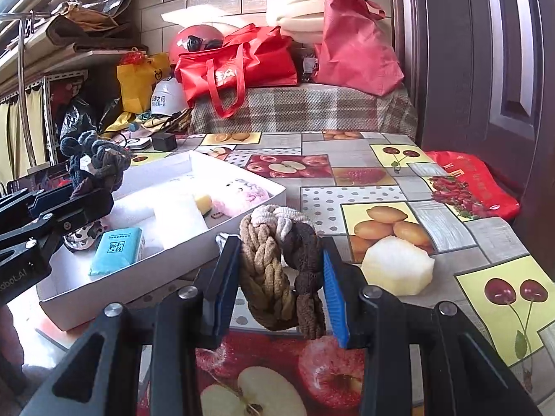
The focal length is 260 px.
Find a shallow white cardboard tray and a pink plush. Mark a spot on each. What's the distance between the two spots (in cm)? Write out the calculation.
Shallow white cardboard tray: pixel (72, 298), depth ≈ 14.4 cm
Pink plush: pixel (240, 196), depth ≈ 30.1 cm
Offset in the image plane ≈ 14.8 cm
Depth offset = 30.1 - 14.4 = 15.7 cm
Straight-line distance = sqrt(offset in the image plane^2 + depth offset^2) = sqrt(14.8^2 + 15.7^2) = 21.6 cm
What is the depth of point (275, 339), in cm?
16.7
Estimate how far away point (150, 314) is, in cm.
7.1
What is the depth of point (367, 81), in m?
0.675
